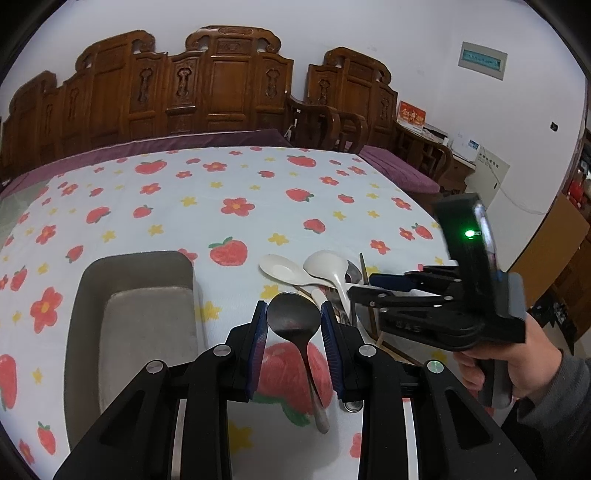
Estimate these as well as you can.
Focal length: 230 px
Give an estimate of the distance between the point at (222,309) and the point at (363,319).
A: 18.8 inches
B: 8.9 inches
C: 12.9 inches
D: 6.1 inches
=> D
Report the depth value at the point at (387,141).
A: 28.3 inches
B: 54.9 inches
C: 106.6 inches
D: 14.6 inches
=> B
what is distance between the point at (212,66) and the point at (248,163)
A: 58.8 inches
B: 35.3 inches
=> B
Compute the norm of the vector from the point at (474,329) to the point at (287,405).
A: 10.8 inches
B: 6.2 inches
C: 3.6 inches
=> B
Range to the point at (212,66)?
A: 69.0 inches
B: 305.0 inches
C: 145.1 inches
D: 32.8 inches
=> D
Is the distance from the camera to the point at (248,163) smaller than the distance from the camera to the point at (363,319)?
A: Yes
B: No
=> B
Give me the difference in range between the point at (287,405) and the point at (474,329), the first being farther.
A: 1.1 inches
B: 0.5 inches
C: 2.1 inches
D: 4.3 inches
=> C
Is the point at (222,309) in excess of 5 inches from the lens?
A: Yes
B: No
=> A
